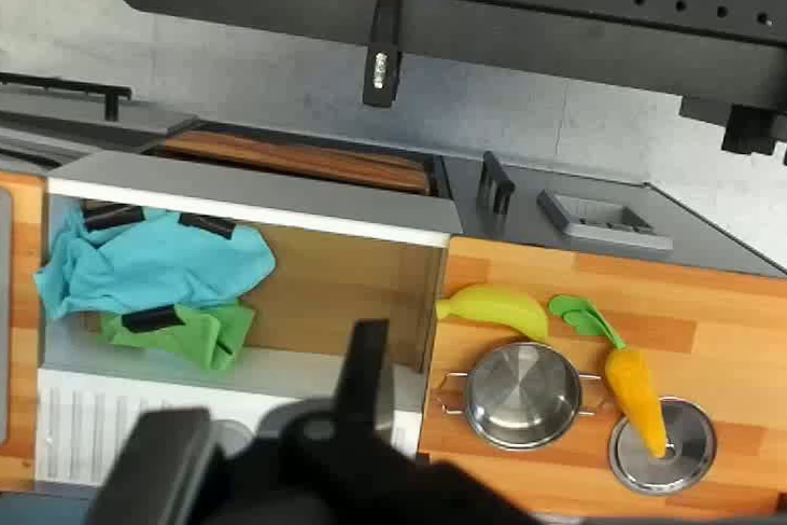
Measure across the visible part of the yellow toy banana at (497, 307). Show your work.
Physical size: about 8.3 cm
Endpoints: (452, 297), (547, 319)
Size in pixels = sqrt((547 - 452)^2 + (319 - 297)^2) = 98 px
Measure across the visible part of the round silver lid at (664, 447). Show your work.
Physical size: about 9.7 cm
Endpoints: (614, 471), (710, 426)
Size in pixels = sqrt((710 - 614)^2 + (471 - 426)^2) = 106 px
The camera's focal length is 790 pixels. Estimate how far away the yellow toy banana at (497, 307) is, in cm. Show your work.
Distance from the camera = focal length * physical size / size in pixels = 790 * 8.3 / 98 = 66.9 cm
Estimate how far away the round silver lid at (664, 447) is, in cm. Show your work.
Distance from the camera = focal length * physical size / size in pixels = 790 * 9.7 / 106 = 72.3 cm
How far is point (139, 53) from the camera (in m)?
1.182
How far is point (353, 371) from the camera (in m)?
0.131
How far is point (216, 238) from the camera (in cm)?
72.5
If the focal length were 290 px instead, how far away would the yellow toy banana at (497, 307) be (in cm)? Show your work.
Distance from the camera = focal length * physical size / size in pixels = 290 * 8.3 / 98 = 24.6 cm
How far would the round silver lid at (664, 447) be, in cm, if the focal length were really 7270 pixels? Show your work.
Distance from the camera = focal length * physical size / size in pixels = 7270 * 9.7 / 106 = 665.3 cm
